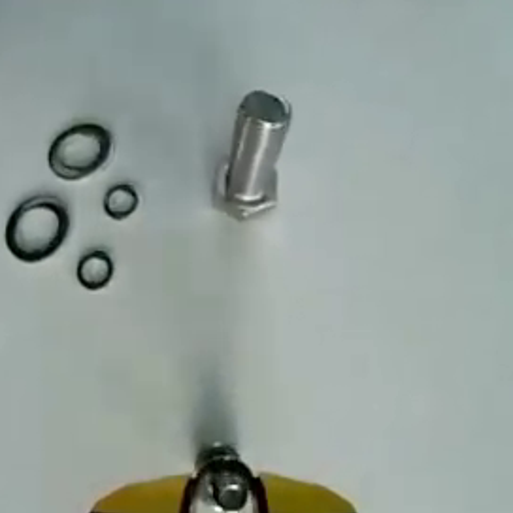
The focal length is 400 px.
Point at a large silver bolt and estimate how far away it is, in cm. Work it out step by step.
Location: (255, 155)
Edge pixels: (231, 151), (278, 159)
Size in the image = sqrt((278 - 231)^2 + (159 - 151)^2) = 48 px
Physical size ≈ 1.9 cm
Distance = focal length * physical size / size in the image = 400 * 1.9 / 48 = 15.8 cm
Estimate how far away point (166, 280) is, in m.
0.179
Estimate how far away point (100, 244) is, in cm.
18.2
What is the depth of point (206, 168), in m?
0.194
